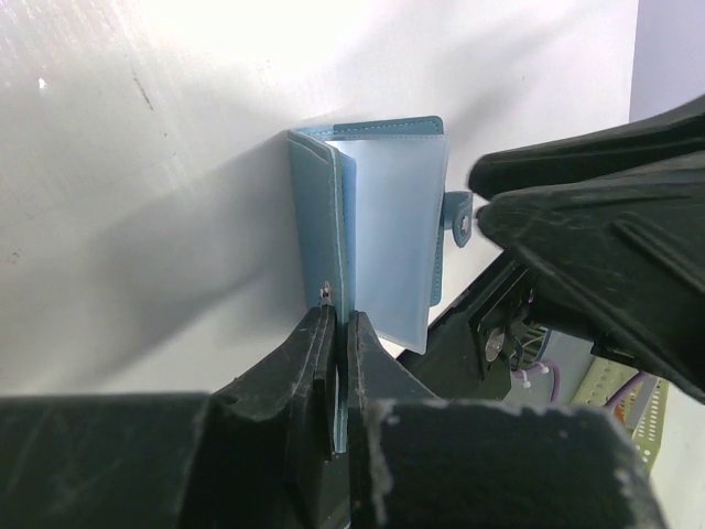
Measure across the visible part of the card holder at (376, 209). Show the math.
Real size ≈ 10.6 cm
Edges: (375, 122), (394, 342)
Size in pixels = √((394 − 375)² + (342 − 122)²) = 221 px
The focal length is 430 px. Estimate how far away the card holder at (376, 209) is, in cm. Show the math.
Depth = focal length × real size ÷ size in pixels = 430 × 10.6 ÷ 221 = 20.6 cm
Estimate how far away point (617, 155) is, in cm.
14.5
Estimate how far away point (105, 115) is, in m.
0.139
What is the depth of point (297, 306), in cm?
21.5
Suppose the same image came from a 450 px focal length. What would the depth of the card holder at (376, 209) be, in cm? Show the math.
Depth = focal length × real size ÷ size in pixels = 450 × 10.6 ÷ 221 = 21.6 cm
